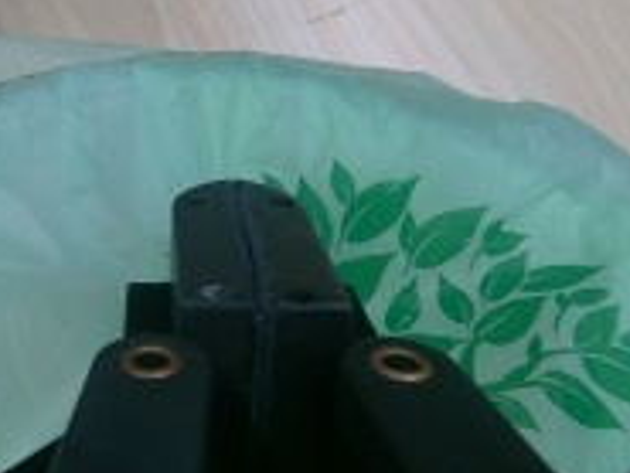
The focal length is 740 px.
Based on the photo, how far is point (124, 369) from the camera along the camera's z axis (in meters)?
0.073

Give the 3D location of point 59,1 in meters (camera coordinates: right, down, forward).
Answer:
(-0.104, -0.097, 0.286)

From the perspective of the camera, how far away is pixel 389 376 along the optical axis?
7.8 centimetres

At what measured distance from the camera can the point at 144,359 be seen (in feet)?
0.248

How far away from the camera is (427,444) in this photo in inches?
2.69

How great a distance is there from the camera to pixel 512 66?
1.065ft

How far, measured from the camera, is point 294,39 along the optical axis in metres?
0.306

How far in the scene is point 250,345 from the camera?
84 mm

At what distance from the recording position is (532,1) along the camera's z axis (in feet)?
1.108

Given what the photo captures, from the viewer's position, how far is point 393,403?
0.073 metres

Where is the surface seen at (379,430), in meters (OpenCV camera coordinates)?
(0.005, 0.017, 0.070)

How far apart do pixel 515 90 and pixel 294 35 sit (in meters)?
0.092

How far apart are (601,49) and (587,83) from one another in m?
0.019

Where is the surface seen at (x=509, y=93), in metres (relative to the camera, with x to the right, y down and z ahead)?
(0.076, -0.059, 0.320)

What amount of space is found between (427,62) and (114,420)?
27.3cm
